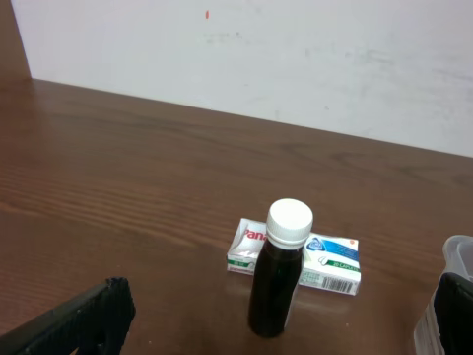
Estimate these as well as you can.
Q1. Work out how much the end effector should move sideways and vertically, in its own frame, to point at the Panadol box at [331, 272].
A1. 5.0 cm to the right, 12.5 cm down

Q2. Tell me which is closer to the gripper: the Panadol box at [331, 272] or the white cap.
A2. the white cap

